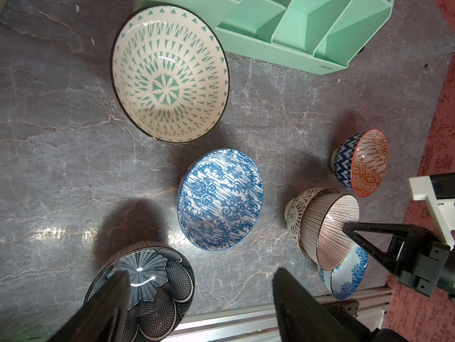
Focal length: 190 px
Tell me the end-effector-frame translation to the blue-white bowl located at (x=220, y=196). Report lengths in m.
0.029 m to the right / 0.070 m down / 0.170 m forward.
